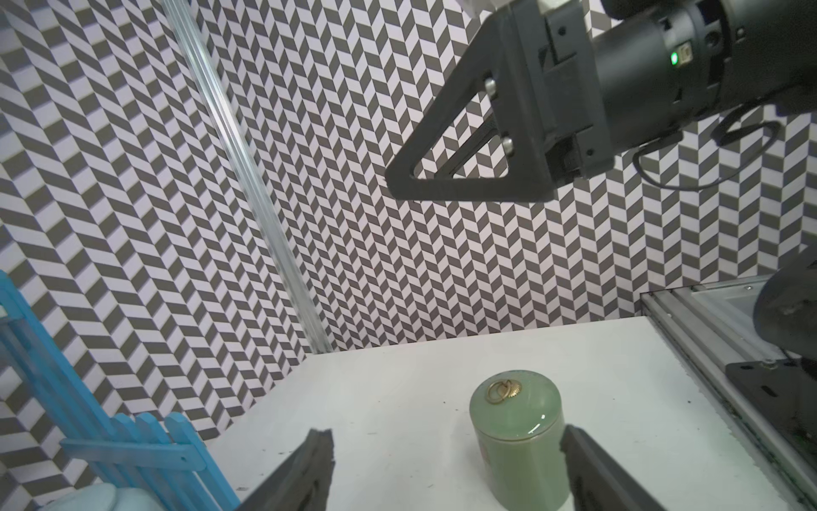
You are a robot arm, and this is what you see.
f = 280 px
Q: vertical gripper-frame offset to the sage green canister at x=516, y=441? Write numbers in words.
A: Five inches down.
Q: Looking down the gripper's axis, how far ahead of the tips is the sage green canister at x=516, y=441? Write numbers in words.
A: Three inches.
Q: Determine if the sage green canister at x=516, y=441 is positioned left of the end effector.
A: Nope.
